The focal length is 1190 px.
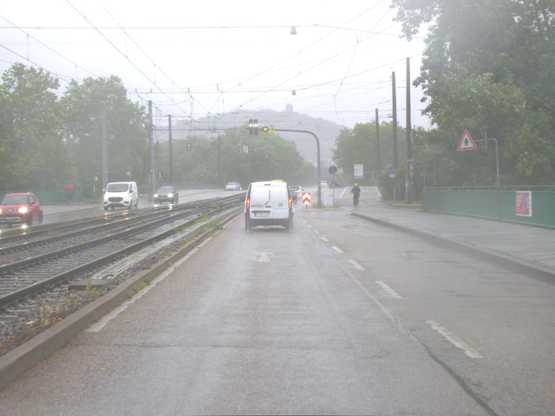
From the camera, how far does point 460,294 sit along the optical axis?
57.2 feet

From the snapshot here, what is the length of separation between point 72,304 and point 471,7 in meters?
52.2

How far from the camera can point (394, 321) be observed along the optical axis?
44.8ft

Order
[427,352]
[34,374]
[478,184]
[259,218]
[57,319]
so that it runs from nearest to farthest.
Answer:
[34,374] < [427,352] < [57,319] < [259,218] < [478,184]

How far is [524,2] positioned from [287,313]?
52.4 m

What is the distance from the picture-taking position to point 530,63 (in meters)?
62.0

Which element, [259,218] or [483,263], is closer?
[483,263]

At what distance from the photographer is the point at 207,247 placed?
29785 mm

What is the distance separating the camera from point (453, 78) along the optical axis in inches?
2251

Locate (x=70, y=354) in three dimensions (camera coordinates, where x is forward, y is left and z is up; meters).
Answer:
(11.00, 1.91, -1.34)

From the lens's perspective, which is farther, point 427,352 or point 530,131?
point 530,131

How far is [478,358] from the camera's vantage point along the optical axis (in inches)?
425

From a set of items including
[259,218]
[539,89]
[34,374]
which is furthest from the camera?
[539,89]

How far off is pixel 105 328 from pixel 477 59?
5256 centimetres

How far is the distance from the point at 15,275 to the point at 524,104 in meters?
37.1

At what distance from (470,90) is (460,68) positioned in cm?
710

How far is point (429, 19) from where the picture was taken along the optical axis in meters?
64.6

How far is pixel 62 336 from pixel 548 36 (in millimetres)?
59101

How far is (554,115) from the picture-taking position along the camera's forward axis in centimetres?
5638

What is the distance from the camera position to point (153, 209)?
70.4 meters

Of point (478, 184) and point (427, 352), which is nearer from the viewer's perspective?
point (427, 352)

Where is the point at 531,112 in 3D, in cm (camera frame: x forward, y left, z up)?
(5414, -1160, 433)

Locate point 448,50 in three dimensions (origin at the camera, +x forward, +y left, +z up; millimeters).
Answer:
(71445, -10266, 9448)
